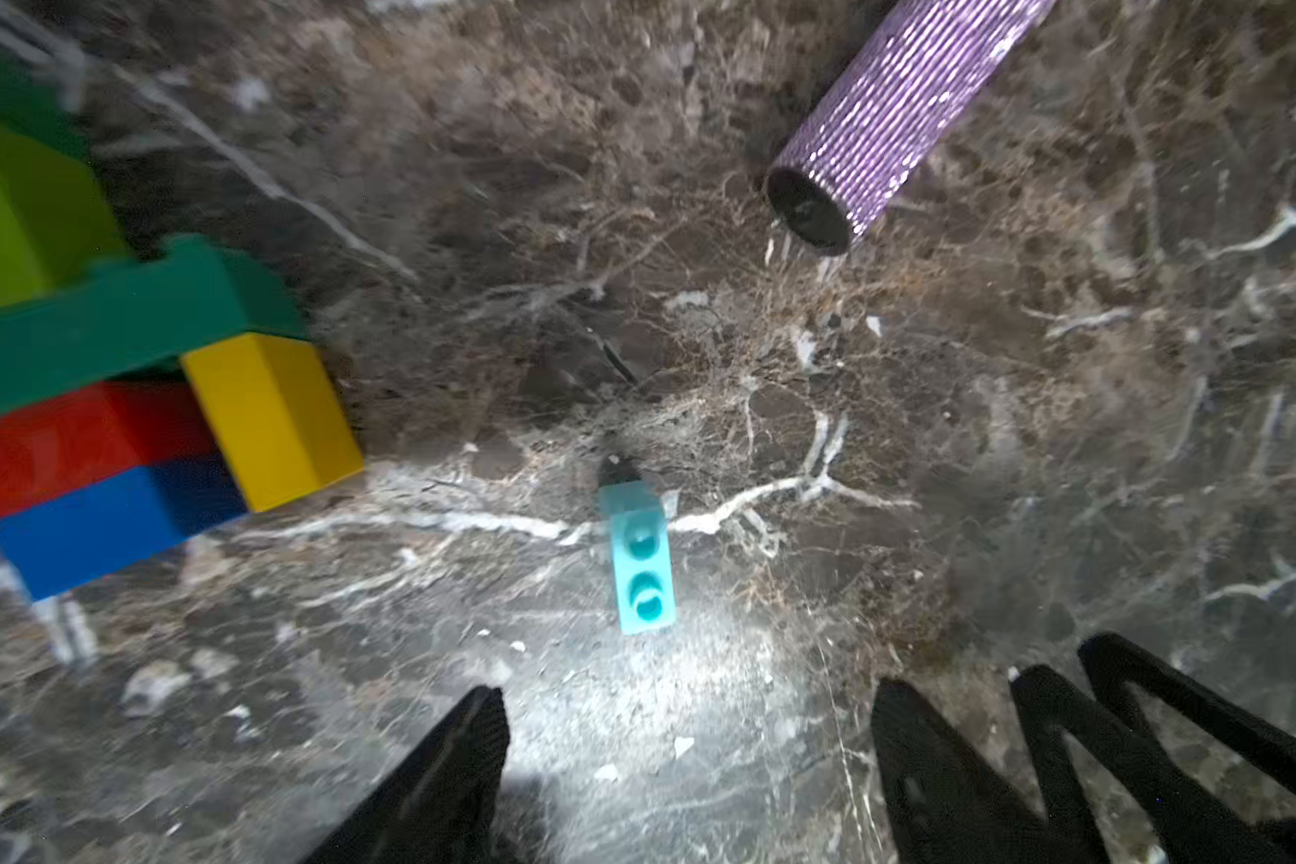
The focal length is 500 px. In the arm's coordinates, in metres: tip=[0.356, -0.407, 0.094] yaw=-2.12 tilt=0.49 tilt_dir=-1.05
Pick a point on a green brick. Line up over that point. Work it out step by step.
Green brick: pixel (144, 313)
Spot straight below the gripper: (645, 613)
Offset right in the image ≈ -0.113 m
Offset up in the image ≈ 0.074 m
Image right, in the arm's axes = (cos(yaw), sin(yaw)) = (cos(-2.12), sin(-2.12)) = (-0.522, -0.853)
Image up, in the arm's axes = (-sin(yaw), cos(yaw)) = (0.853, -0.522)
Move = offset right × image right + offset up × image up = -0.113 × (-0.522, -0.853) + 0.074 × (0.853, -0.522) = (0.122, 0.058) m
Target = tip + move = (0.356, -0.407) + (0.122, 0.058) = (0.478, -0.349) m
Length of the move = √(0.122² + 0.058²) = 0.135 m
Lined up already (within 0.02 m)? 0.135 ≥ 0.02, so no
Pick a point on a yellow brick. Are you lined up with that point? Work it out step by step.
Yellow brick: pixel (258, 377)
Spot straight below the gripper: (645, 613)
Offset right in the image ≈ -0.092 m
Offset up in the image ≈ 0.060 m
Image right, in the arm's axes = (cos(yaw), sin(yaw)) = (cos(-2.12), sin(-2.12)) = (-0.522, -0.853)
Image up, in the arm's axes = (-sin(yaw), cos(yaw)) = (0.853, -0.522)
Move = offset right × image right + offset up × image up = -0.092 × (-0.522, -0.853) + 0.060 × (0.853, -0.522) = (0.099, 0.047) m
Target = tip + move = (0.356, -0.407) + (0.099, 0.047) = (0.455, -0.360) m
Length of the move = √(0.099² + 0.047²) = 0.110 m
Lined up (within 0.02 m)? 0.110 ≥ 0.02, so no
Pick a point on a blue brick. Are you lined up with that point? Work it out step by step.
Blue brick: pixel (129, 516)
Spot straight below the gripper: (645, 613)
Offset right in the image ≈ -0.118 m
Offset up in the image ≈ 0.031 m
Image right, in the arm's axes = (cos(yaw), sin(yaw)) = (cos(-2.12), sin(-2.12)) = (-0.522, -0.853)
Image up, in the arm's axes = (-sin(yaw), cos(yaw)) = (0.853, -0.522)
Move = offset right × image right + offset up × image up = -0.118 × (-0.522, -0.853) + 0.031 × (0.853, -0.522) = (0.088, 0.084) m
Target = tip + move = (0.356, -0.407) + (0.088, 0.084) = (0.444, -0.323) m
Length of the move = √(0.088² + 0.084²) = 0.122 m
Lined up (within 0.02 m)? 0.122 ≥ 0.02, so no
